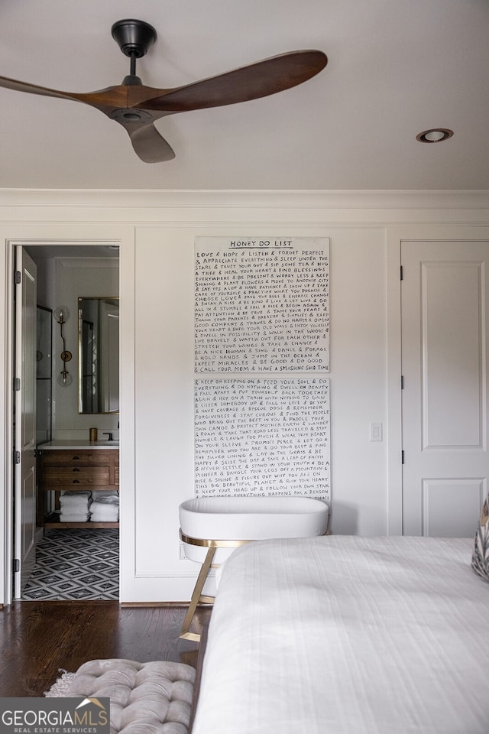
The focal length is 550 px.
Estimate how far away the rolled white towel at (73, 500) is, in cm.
478.5
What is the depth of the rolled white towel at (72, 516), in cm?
479.3
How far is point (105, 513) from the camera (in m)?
4.80
